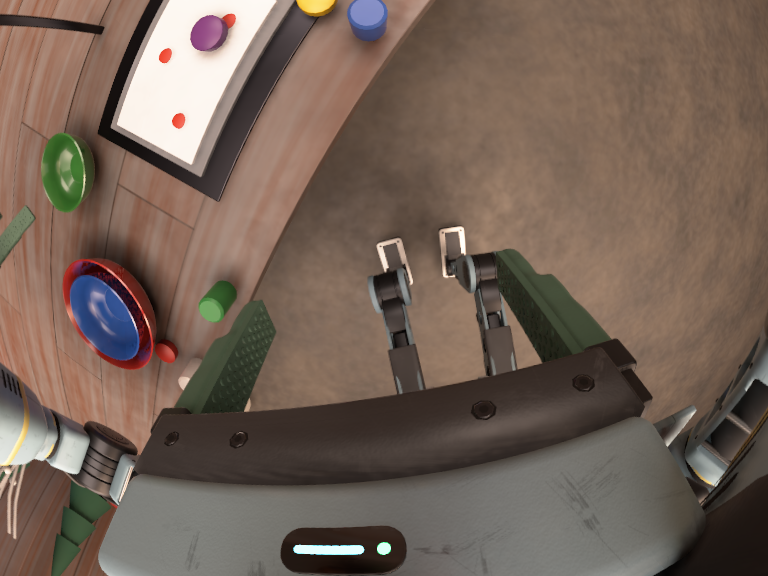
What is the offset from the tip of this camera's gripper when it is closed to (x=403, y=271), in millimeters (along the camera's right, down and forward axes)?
(49, -43, 647)

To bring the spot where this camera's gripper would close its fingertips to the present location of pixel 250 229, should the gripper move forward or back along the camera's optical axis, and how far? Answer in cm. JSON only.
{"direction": "forward", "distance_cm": 21.2}

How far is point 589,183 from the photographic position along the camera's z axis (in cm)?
108.0

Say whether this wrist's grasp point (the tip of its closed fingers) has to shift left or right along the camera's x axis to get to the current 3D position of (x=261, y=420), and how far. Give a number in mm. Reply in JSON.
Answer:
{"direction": "left", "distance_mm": 24}

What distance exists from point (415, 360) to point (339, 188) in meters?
0.67

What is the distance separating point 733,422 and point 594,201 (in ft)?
3.95

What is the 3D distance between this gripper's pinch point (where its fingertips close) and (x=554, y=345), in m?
0.08

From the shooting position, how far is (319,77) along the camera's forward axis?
0.945 ft

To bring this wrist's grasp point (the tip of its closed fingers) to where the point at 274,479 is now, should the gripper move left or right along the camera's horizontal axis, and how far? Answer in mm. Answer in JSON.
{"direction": "left", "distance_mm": 18}

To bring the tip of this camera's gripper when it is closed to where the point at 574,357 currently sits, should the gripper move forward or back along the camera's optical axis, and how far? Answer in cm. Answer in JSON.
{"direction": "back", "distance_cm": 9.2}

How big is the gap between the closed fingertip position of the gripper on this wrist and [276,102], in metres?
0.27

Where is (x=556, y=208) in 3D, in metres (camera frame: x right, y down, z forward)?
(0.663, -0.306, 1.133)

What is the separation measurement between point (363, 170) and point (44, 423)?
1075mm

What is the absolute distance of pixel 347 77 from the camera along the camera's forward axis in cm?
28.9

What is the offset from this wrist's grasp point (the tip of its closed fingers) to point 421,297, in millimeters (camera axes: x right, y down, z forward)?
(151, 35, 1157)

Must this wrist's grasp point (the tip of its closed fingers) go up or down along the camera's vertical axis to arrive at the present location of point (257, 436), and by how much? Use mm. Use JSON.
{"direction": "down", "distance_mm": 28}

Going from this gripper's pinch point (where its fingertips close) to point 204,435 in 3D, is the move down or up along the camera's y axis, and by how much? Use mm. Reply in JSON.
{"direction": "down", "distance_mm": 31}

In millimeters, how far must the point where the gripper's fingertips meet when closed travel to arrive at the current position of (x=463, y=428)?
103

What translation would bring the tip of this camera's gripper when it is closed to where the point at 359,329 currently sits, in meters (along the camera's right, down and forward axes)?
(-0.100, 0.171, 1.226)

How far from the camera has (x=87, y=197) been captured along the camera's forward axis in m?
0.33
